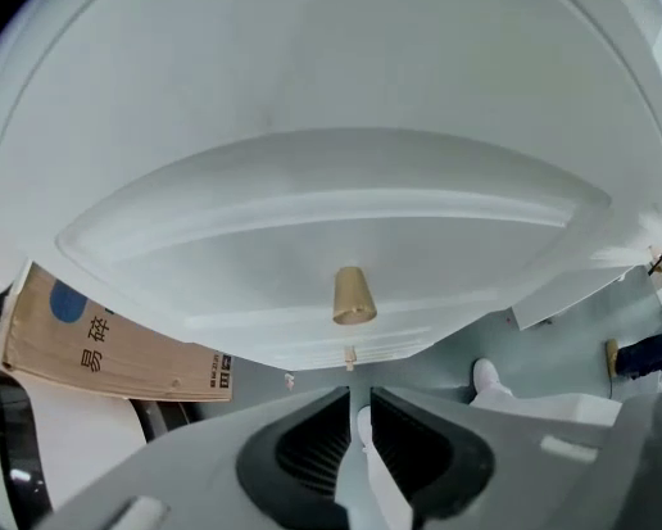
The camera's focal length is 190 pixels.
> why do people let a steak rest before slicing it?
resting helps the meat hold onto its juices so less runs out when you cut it.
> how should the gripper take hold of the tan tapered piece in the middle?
line the jaws up on either side of it and close them gently so it doesn't slip.
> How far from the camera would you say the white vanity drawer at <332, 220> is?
0.080 metres.
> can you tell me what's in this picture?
a wide-angle view past two black gripper jaws shows a white panel with a tan tapered piece on it, a cardboard box on the left, and people's feet on a grey-green floor.
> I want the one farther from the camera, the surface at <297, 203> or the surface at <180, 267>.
Probably the surface at <180, 267>.
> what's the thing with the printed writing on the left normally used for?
packing and shipping stuff
